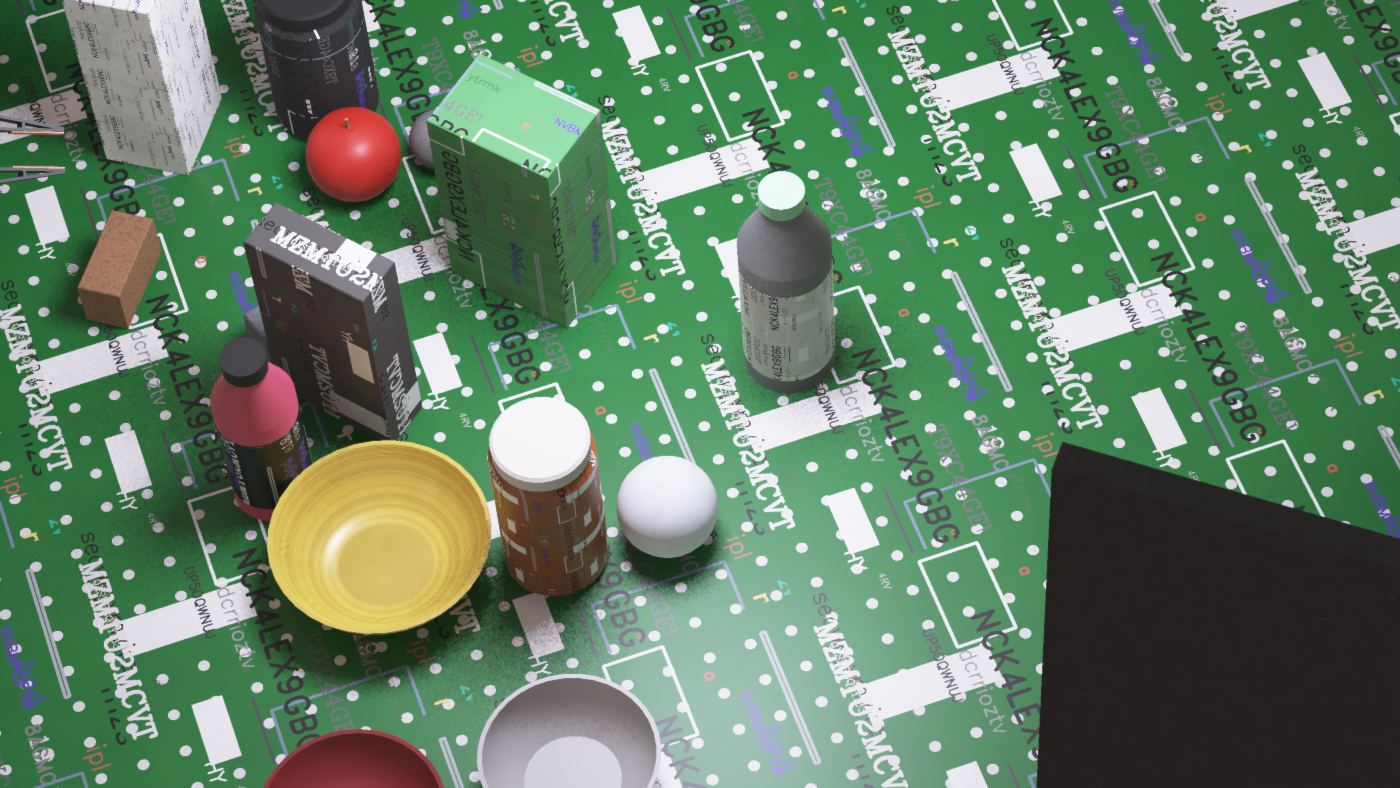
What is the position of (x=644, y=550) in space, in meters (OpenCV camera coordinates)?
(-0.036, 0.102, 2.670)

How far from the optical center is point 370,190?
283.6 centimetres

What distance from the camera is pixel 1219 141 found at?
9.385ft

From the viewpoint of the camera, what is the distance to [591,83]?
291.4 cm

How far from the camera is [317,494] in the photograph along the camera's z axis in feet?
8.881

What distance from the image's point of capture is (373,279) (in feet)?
8.590

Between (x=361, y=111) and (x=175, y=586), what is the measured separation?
369mm

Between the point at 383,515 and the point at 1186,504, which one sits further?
the point at 383,515

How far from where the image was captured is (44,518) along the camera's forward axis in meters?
2.736

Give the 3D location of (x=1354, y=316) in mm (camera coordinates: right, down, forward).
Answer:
(444, -53, 2775)

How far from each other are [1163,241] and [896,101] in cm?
22.1

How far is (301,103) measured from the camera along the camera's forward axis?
2.855 m

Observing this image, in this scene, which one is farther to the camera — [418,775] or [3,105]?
[3,105]

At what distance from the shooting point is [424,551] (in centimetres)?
270.3

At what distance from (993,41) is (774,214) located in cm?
36.7

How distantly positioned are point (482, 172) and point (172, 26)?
0.842 ft

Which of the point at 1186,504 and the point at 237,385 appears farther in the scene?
the point at 237,385
